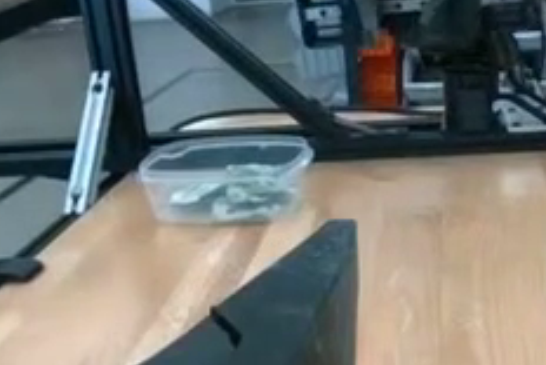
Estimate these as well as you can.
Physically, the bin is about 0.135 m in length.
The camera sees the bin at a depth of 0.646 m.
